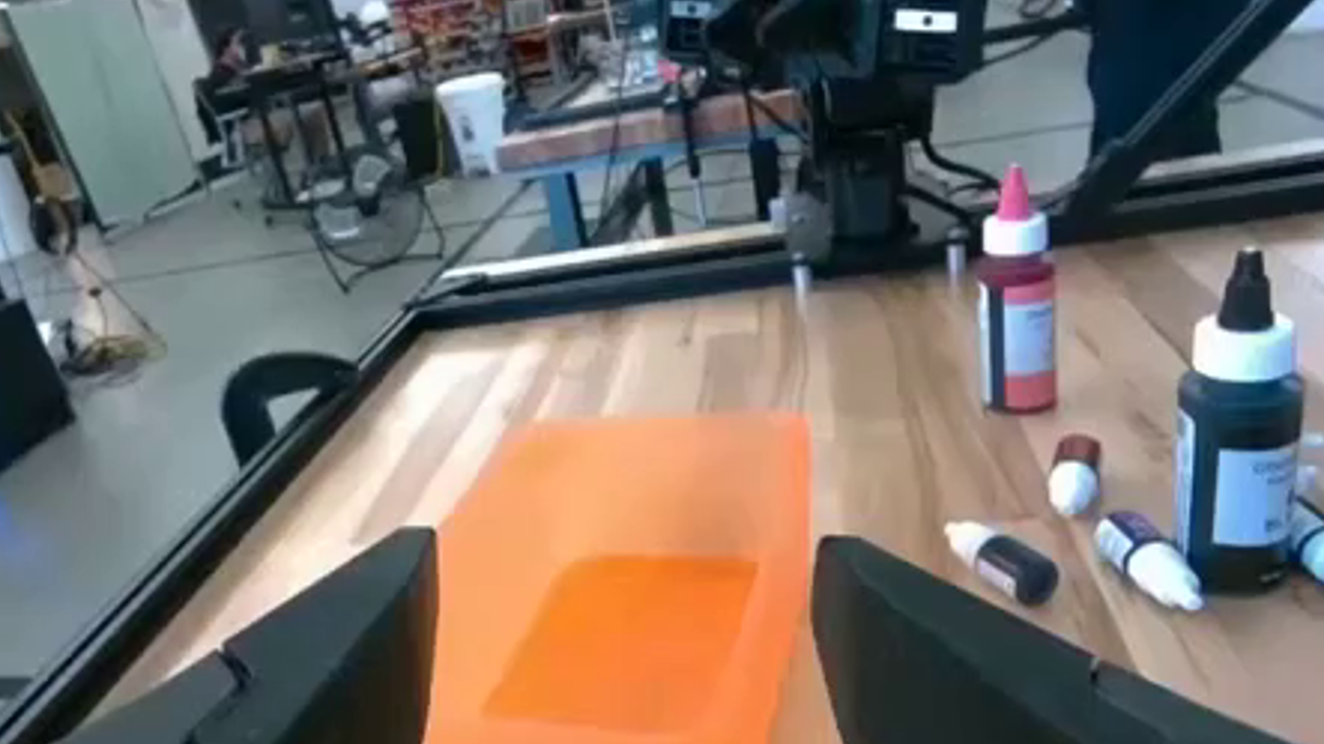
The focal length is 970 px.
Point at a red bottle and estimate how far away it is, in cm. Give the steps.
Location: (1017, 273)
Edge pixels: (1012, 168), (1018, 410)
Apparent size = √((1018 - 1012)² + (410 - 168)²) = 242 px
Actual size ≈ 11.7 cm
Distance = focal length × actual size / apparent size = 970 × 11.7 / 242 = 46.9 cm
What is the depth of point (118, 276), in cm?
488.9
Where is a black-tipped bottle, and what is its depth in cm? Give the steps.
Location: (1238, 425)
Edge pixels: (1232, 594), (1247, 250)
Apparent size = √((1247 - 1232)² + (594 - 250)²) = 344 px
Actual size ≈ 11.8 cm
Distance = focal length × actual size / apparent size = 970 × 11.8 / 344 = 33.3 cm
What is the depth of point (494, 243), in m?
3.656
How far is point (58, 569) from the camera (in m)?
2.465
